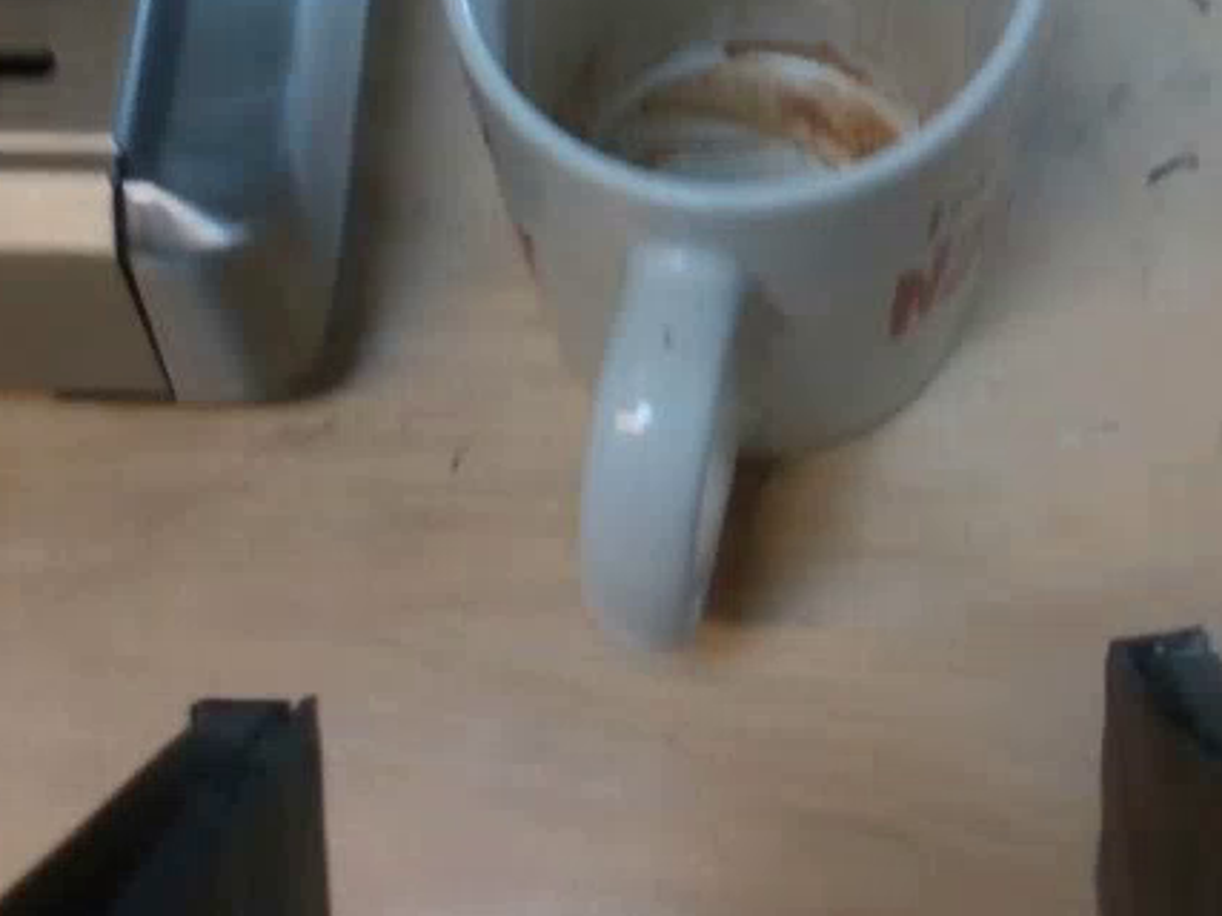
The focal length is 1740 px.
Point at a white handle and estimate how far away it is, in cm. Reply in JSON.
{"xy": [659, 445], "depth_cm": 22.6}
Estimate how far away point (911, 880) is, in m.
0.284
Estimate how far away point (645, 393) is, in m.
0.226
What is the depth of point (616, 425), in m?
0.227
